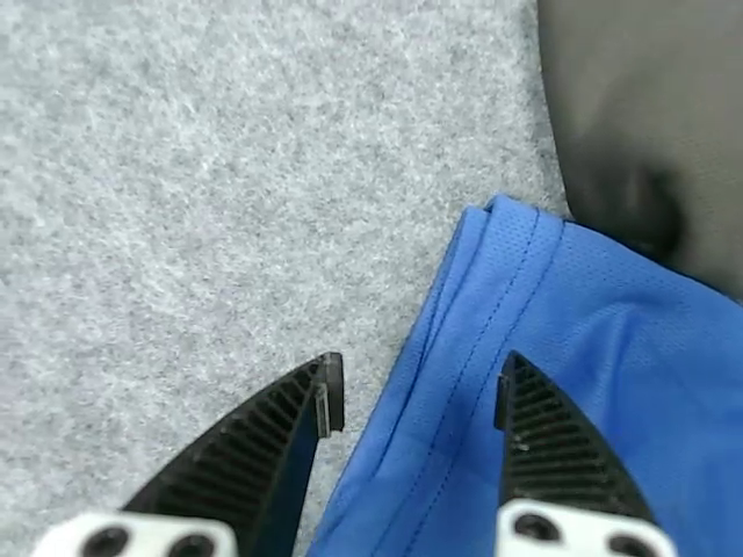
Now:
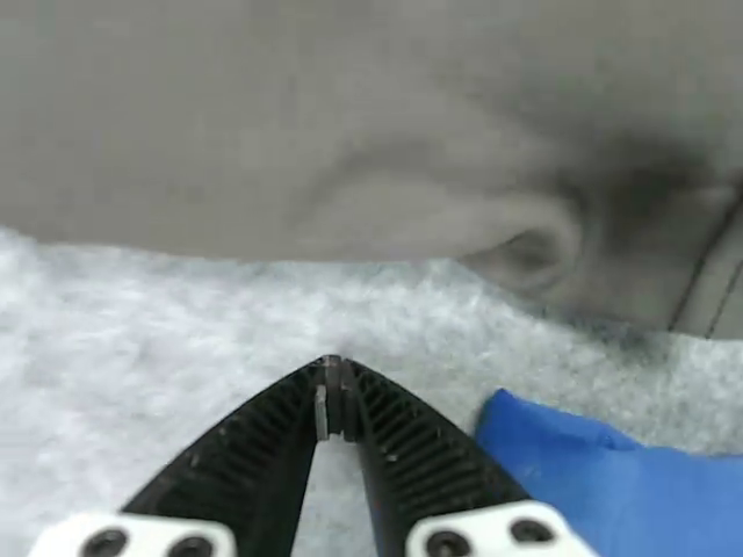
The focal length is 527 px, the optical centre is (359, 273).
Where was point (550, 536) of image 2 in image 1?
on the gripper
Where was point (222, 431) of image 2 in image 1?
on the gripper
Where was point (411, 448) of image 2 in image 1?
on the gripper
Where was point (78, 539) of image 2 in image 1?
on the gripper
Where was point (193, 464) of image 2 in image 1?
on the gripper
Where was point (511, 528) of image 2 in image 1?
on the gripper
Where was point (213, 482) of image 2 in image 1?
on the gripper
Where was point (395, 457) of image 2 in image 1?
on the gripper
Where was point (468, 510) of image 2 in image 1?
on the gripper
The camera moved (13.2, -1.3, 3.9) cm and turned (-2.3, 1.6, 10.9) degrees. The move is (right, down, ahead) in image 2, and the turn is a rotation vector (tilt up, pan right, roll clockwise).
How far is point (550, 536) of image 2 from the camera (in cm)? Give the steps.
Same point in image 1: it moves with the camera, so can't triangulate
Depth by eye ≈ 7.3 cm
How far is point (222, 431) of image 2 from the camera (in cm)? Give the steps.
Same point in image 1: it moves with the camera, so can't triangulate
Depth by eye ≈ 9.7 cm
